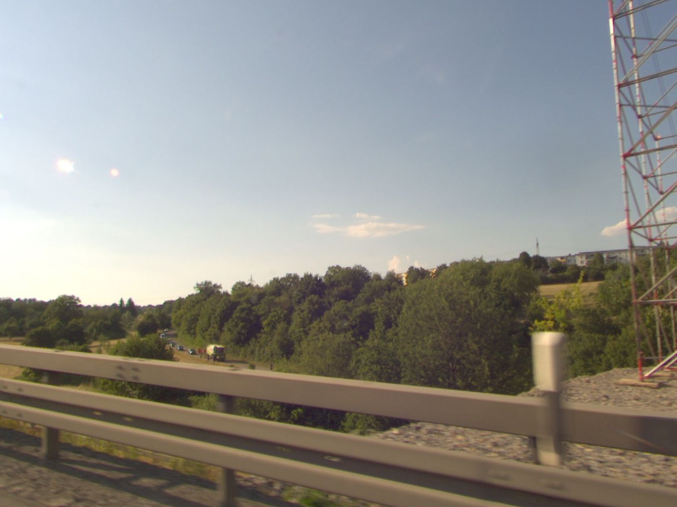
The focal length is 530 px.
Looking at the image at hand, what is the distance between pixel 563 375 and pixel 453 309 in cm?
5336

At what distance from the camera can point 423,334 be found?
32.4 m

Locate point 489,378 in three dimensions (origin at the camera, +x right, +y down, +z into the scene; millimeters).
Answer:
(8757, 7038, 30895)

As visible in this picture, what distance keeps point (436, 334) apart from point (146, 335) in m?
48.9

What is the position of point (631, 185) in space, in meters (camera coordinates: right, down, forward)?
(8.75, -1.95, 16.09)

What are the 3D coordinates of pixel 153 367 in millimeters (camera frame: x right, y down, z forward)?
(-22328, 13177, 62833)

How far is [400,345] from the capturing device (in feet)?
126

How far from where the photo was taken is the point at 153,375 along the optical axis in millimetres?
61902

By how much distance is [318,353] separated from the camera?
45.8 m

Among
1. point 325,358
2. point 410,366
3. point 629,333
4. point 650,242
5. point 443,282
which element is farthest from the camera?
point 629,333

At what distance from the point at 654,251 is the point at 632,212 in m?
3.11

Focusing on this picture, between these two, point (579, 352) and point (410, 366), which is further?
point (579, 352)

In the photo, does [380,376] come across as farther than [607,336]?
No

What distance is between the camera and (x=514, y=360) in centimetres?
2936

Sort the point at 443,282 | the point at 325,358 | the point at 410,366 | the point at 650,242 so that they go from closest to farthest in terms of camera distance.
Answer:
the point at 650,242 → the point at 410,366 → the point at 443,282 → the point at 325,358

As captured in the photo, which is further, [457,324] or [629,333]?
[629,333]

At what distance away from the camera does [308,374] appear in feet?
145

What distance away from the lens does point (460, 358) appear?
29.9 metres

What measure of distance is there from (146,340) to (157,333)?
199cm

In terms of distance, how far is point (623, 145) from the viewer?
15.3 meters

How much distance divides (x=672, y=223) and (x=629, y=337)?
206ft

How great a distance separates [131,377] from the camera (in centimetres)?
6269

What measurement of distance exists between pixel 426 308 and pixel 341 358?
13464 millimetres
